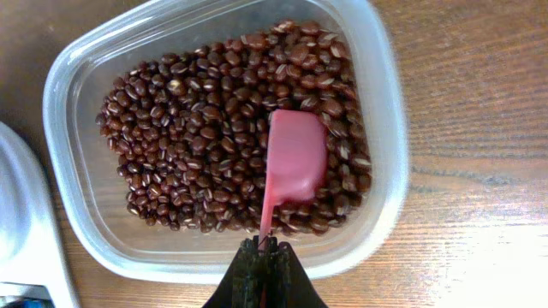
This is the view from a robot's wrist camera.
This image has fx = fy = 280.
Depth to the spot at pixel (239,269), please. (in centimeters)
7.1 cm
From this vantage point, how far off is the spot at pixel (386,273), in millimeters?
165 mm
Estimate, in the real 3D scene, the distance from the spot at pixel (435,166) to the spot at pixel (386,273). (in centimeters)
7.0 cm
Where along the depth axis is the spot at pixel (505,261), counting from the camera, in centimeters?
14.4 cm
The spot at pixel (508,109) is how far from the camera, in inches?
5.3 in
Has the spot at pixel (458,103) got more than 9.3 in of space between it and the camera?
no
